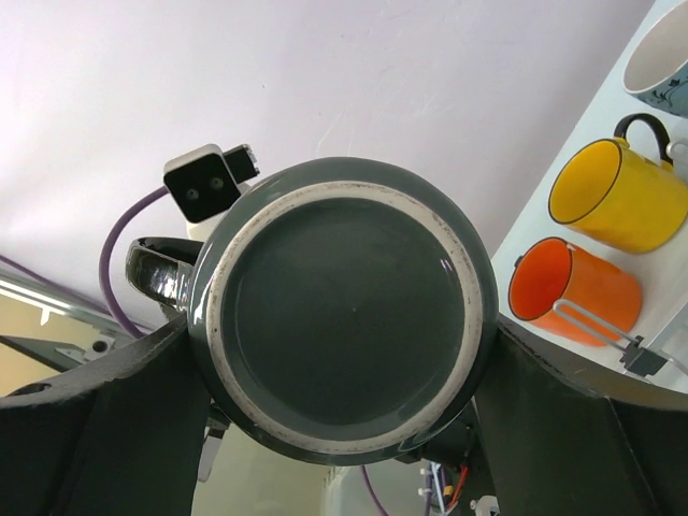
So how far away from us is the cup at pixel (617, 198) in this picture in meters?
0.359 meters.
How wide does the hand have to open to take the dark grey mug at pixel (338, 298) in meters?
0.079 meters.
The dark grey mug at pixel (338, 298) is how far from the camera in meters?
0.108 meters.
